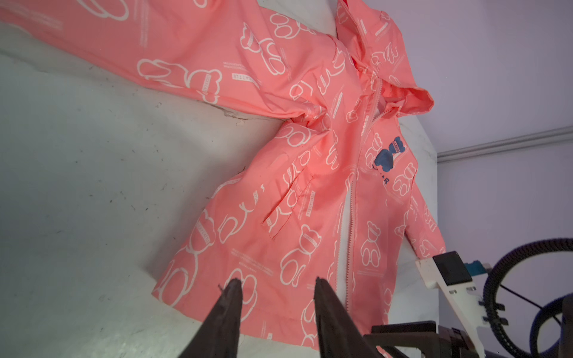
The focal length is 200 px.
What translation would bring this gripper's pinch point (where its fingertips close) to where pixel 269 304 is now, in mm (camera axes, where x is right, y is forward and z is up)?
(-16, 116, -76)

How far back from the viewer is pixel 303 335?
0.23m

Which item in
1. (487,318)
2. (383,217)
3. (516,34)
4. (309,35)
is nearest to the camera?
(487,318)

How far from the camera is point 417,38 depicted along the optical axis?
0.51 metres

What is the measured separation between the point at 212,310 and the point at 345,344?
4.5 centimetres

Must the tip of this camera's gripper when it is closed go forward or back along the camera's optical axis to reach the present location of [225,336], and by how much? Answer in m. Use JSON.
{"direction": "back", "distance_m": 0.033}

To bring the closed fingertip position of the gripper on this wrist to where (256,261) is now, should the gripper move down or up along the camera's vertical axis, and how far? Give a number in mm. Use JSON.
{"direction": "down", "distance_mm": 32}

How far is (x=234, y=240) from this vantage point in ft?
0.62

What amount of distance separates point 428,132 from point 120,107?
88.0cm

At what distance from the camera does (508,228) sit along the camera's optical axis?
628 millimetres

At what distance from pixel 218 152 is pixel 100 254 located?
0.392 ft

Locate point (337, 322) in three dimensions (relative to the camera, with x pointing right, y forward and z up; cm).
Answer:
(1.8, 6.9, -4.7)

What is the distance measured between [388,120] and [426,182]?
0.39 metres

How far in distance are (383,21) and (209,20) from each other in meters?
0.41

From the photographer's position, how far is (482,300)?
0.22 m

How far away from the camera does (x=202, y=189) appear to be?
195mm

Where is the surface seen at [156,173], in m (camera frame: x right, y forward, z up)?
(-0.109, 0.172, 0.003)

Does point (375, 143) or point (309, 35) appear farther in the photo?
point (375, 143)

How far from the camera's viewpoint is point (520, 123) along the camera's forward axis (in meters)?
0.64

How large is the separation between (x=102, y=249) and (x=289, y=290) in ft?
0.57

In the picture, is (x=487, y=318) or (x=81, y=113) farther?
(x=487, y=318)

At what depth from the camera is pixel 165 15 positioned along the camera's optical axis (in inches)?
6.79

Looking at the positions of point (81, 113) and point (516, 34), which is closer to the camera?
point (81, 113)

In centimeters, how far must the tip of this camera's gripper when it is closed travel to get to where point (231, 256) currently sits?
10.9

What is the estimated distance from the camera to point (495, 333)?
8.36 inches

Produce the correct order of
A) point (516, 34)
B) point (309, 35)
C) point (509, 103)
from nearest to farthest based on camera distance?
point (309, 35), point (516, 34), point (509, 103)

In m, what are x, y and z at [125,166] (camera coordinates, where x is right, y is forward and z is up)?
(-0.126, 0.159, 0.008)
